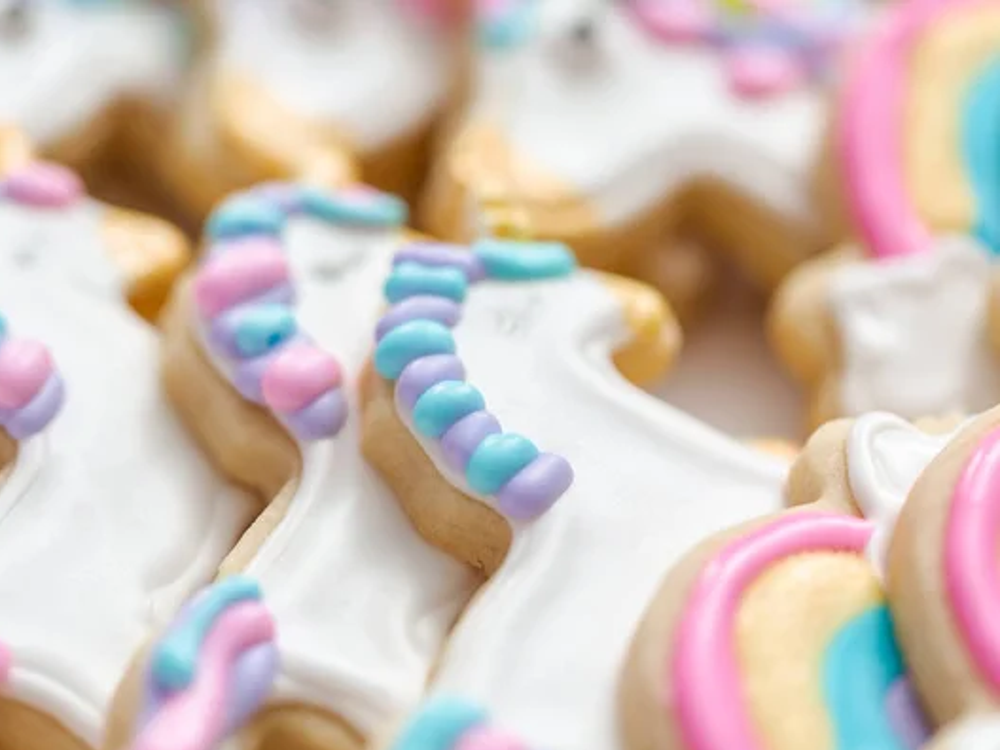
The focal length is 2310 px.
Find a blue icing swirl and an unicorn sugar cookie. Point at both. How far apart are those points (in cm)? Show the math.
Blue icing swirl: at (196, 631), depth: about 25.8 cm
Unicorn sugar cookie: at (542, 474), depth: about 27.3 cm
Gap in the image plane: about 4.3 cm
Depth gap = 27.3 - 25.8 = 1.5 cm
Straight-line distance = sqrt(gap in the image plane^2 + depth gap^2) = sqrt(4.3^2 + 1.5^2) = 4.6 cm
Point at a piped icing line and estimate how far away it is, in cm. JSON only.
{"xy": [444, 370], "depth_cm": 28.2}
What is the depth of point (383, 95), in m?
0.379
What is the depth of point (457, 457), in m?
0.277
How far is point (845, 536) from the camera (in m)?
0.259
